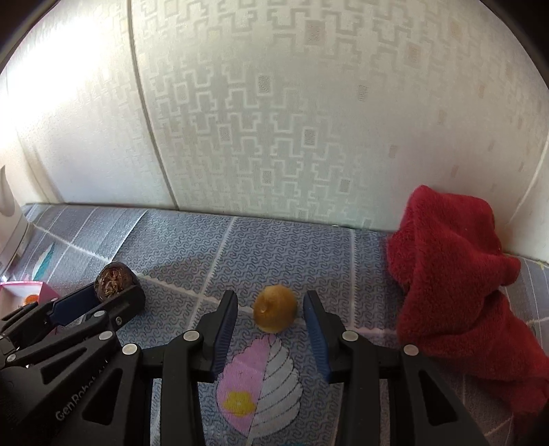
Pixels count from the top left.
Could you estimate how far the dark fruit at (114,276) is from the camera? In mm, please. approx. 121 millimeters
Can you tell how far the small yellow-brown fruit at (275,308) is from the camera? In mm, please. approx. 115 millimeters
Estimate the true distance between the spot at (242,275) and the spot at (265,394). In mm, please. approx. 86 millimeters
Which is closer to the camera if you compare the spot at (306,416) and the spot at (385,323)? the spot at (306,416)
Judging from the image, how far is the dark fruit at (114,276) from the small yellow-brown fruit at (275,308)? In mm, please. approx. 116 millimeters
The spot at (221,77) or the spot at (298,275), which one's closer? the spot at (221,77)
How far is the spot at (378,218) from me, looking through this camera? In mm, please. approx. 170 millimeters
